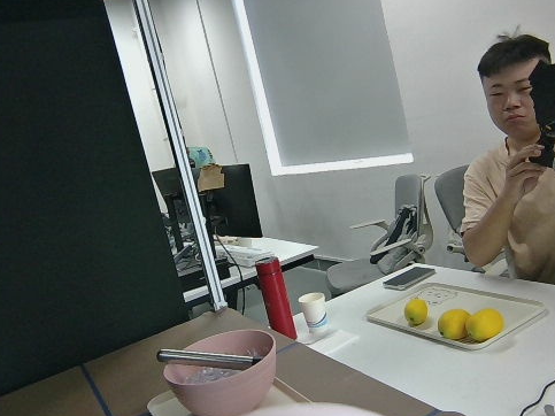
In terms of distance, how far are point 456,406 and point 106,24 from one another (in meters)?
1.20

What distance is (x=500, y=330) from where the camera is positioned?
117.6 cm

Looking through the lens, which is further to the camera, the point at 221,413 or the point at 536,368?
the point at 536,368

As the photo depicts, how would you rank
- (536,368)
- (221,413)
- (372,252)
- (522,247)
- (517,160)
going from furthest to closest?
(372,252) > (522,247) > (517,160) > (536,368) > (221,413)

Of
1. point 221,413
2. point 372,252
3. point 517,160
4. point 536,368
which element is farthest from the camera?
point 372,252

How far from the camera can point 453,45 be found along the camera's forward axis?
9.352ft

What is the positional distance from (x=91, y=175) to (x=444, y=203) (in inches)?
67.97

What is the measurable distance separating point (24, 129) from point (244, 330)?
740 mm

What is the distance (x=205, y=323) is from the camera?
4.562ft

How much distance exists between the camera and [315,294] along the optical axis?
4.791ft

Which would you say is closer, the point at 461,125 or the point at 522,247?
the point at 522,247

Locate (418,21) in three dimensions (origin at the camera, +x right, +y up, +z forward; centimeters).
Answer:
(78.8, 104.3, 298.9)

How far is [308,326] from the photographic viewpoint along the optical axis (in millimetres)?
1456

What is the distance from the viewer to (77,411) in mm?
1049

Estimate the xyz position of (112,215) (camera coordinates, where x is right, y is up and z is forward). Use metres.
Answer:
(-0.431, -0.020, 1.371)

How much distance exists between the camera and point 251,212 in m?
2.24

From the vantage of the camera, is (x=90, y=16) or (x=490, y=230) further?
(x=490, y=230)

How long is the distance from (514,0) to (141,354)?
2.31 meters

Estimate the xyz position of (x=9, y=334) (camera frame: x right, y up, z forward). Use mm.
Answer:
(-635, -301, 1242)

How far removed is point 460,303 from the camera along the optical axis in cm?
137.9

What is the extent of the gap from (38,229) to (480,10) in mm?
2347

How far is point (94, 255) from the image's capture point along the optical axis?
1.35 metres

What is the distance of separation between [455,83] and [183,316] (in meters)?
2.12
